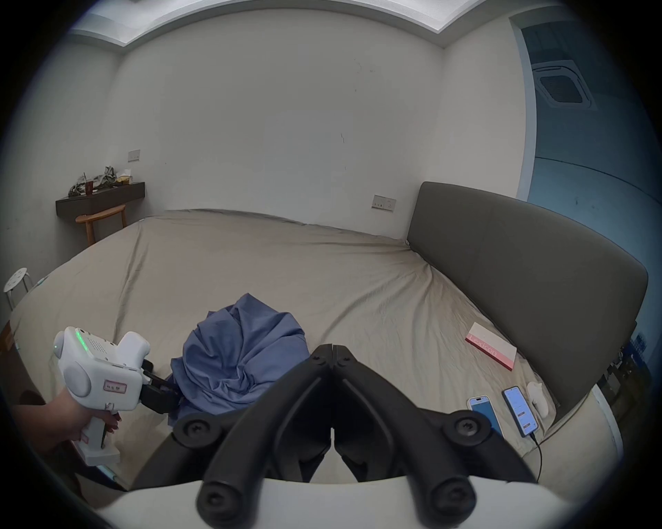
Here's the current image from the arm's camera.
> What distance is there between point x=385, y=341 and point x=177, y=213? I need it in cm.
Around 157 cm, point to point.
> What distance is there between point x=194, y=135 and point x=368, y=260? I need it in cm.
Around 152 cm, point to point.
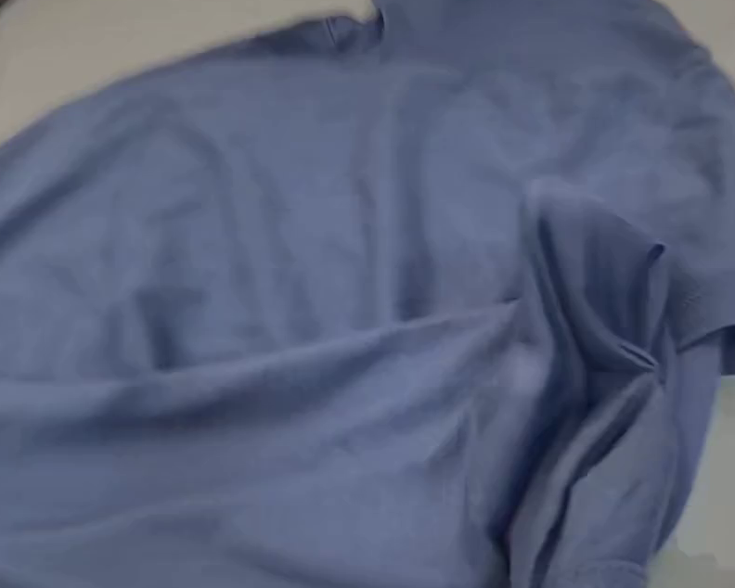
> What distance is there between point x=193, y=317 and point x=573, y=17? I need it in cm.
Around 25 cm, point to point.
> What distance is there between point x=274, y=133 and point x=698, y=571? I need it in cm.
Around 26 cm, point to point.
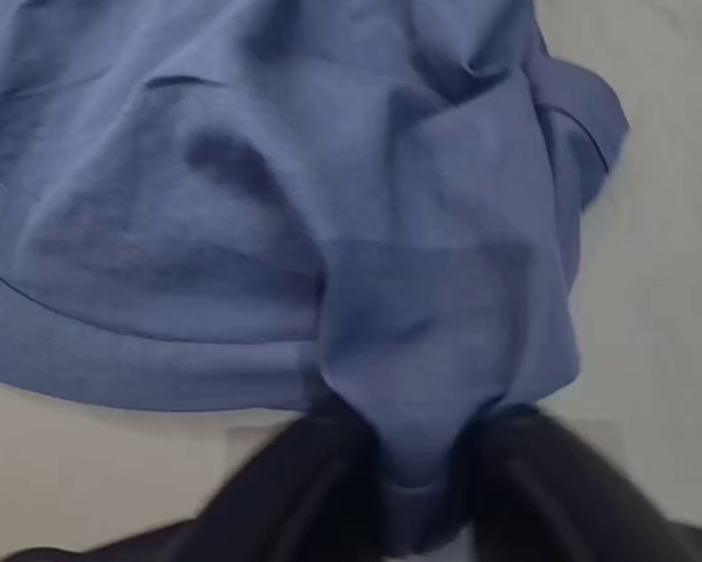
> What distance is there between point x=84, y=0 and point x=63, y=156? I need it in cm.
Around 7 cm, point to point.
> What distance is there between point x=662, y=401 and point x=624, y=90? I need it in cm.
Around 10 cm, point to point.
